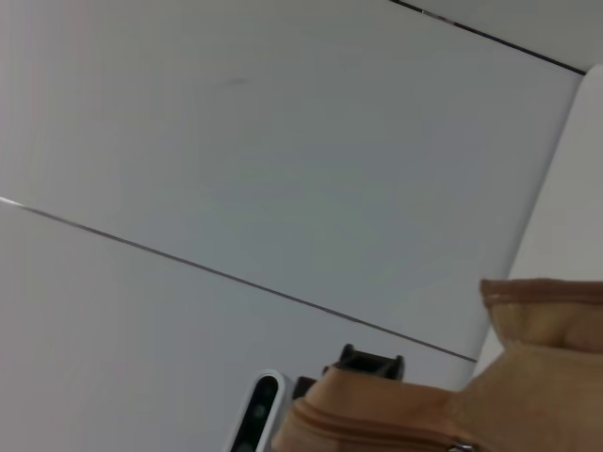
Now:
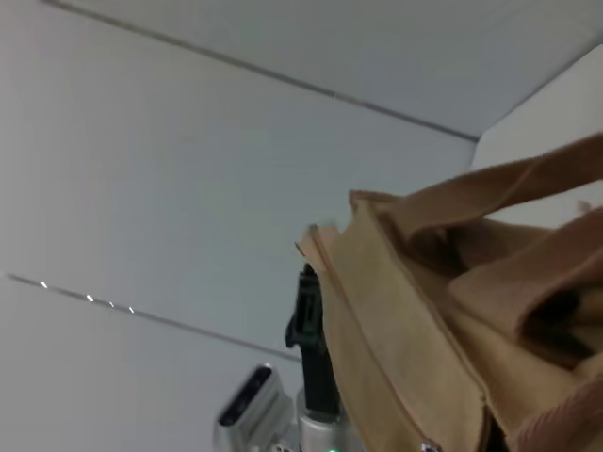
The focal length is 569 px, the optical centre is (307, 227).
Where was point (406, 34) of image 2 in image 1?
out of view
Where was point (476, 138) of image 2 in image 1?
[582, 72]
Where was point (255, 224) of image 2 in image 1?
[310, 163]
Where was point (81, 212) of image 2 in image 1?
[110, 139]
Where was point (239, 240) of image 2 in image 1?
[291, 181]
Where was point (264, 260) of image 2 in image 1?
[318, 206]
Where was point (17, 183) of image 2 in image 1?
[36, 101]
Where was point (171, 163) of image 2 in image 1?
[215, 85]
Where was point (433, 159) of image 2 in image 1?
[528, 93]
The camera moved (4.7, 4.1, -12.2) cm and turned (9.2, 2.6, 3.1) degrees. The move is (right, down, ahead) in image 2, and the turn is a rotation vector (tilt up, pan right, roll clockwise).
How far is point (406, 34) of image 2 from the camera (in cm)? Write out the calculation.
Match in image 1: out of view, so can't triangulate
Depth by eye ~ 75.3 cm
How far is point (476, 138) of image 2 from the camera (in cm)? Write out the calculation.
Match in image 1: (582, 72)
Lens distortion: small
Corrected for the turn = (582, 72) rotated by (-9.2, -2.6, -3.1) degrees = (537, 156)
Shift in x = 537 - 476 = 61 px
Pixels from centre = 537 - 307 = 230 px
Depth = (focal length * move right - pixels from centre * move ahead) / shift = (569 * 4.7 - 230 * (-12.2)) / 61 = (2674.3 - (-2806)) / 61 = 5480.3 / 61 = 89.8 cm
